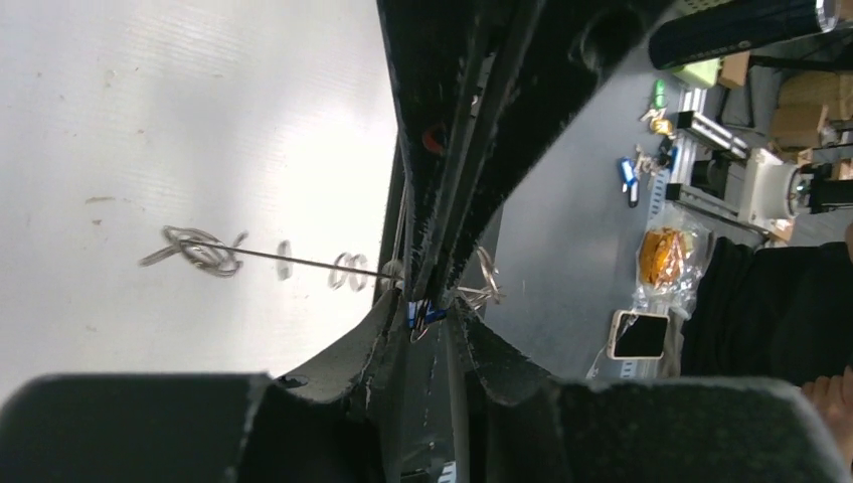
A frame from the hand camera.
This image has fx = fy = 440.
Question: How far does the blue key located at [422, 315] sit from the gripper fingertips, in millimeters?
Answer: Approximately 28 millimeters

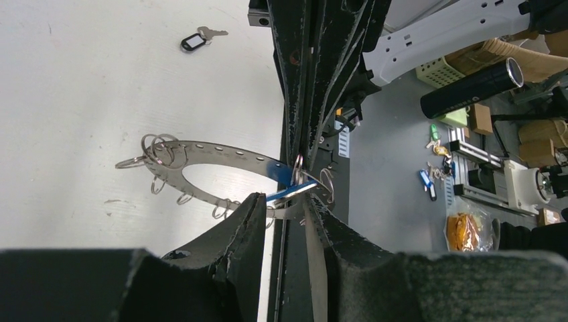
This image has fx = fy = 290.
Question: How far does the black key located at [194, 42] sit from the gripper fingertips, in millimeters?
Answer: Approximately 403 millimeters

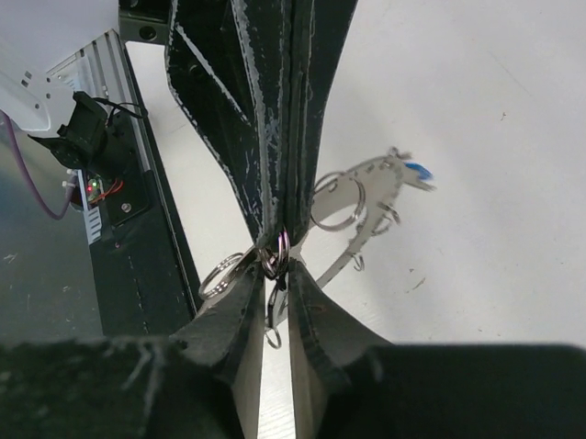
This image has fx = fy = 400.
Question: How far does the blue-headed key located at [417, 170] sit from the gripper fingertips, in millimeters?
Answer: Approximately 356 millimeters

